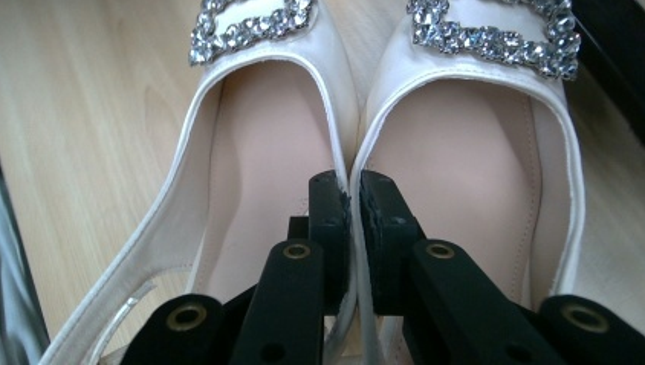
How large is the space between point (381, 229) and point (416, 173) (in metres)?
0.092

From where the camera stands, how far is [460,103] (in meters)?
0.158

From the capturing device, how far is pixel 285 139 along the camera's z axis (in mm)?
168

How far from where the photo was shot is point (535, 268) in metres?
0.146

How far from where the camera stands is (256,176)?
17.2 cm

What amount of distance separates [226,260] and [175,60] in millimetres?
139

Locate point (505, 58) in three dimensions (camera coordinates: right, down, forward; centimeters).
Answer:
(6.3, -4.3, 11.3)

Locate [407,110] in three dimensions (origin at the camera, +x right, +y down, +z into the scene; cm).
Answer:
(4.2, -3.5, 16.4)

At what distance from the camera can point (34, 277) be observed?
22.2 cm

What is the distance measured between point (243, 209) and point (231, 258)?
0.027m

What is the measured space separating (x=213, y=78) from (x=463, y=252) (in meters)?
0.111

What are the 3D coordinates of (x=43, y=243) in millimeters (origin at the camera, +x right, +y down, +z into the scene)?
(-191, 42, 224)

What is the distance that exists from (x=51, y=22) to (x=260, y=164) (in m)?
0.217

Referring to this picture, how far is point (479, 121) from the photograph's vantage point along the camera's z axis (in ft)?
0.509

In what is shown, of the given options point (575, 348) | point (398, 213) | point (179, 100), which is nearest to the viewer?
point (575, 348)

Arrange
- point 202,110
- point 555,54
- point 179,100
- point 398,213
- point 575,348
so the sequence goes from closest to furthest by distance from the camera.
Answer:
point 575,348 → point 398,213 → point 555,54 → point 202,110 → point 179,100

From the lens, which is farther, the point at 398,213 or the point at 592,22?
the point at 592,22

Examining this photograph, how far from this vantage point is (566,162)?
12.0 cm

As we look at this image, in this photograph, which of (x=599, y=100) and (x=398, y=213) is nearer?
(x=398, y=213)

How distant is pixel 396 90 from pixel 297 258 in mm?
79

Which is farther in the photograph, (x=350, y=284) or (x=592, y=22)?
(x=592, y=22)

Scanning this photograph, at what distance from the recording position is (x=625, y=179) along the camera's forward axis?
163 millimetres

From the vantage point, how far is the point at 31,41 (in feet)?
0.812
